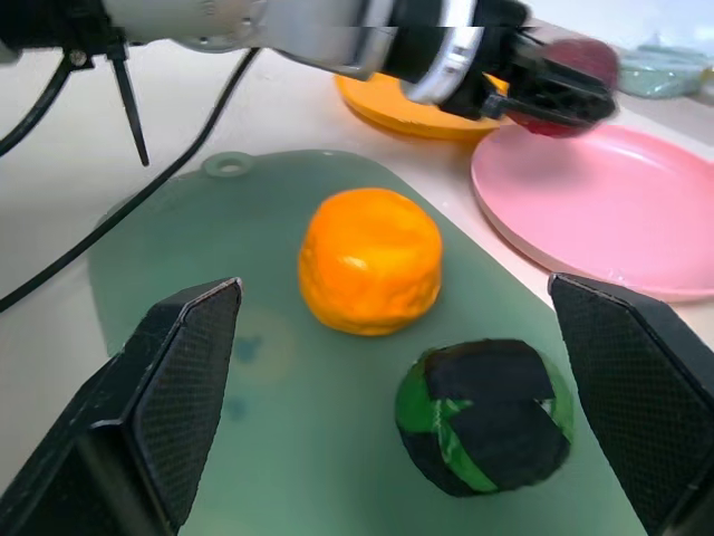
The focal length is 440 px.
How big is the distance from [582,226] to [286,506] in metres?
0.255

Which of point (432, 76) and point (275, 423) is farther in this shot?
point (432, 76)

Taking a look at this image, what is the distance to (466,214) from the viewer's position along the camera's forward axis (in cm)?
30.8

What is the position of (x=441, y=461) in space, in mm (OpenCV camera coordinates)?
(29, 64, 145)

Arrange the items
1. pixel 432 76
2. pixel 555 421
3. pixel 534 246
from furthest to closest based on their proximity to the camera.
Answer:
pixel 534 246, pixel 432 76, pixel 555 421

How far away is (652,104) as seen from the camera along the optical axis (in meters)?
0.470

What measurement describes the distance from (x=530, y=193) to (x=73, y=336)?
0.987ft

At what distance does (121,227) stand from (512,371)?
0.241m

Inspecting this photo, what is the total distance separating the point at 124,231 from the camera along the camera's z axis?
26.9 centimetres

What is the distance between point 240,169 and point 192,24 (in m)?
0.143

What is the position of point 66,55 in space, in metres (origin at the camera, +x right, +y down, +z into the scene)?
(-0.121, -0.089, 0.184)

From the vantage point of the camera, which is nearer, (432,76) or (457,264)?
(432,76)

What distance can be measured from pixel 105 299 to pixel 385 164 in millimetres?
220

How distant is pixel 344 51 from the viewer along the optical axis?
8.48 inches

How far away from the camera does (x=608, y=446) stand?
7.8cm

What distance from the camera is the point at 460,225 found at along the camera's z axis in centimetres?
29.9

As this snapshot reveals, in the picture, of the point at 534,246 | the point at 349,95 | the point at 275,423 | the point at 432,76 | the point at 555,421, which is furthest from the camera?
the point at 349,95

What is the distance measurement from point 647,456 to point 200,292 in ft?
0.261

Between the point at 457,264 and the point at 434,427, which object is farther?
the point at 457,264

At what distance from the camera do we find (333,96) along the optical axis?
1.434ft

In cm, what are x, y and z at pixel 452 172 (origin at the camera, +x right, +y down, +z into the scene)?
(7.9, -7.4, 34.7)

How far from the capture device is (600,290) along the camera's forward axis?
0.266 feet

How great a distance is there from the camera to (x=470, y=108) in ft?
0.845
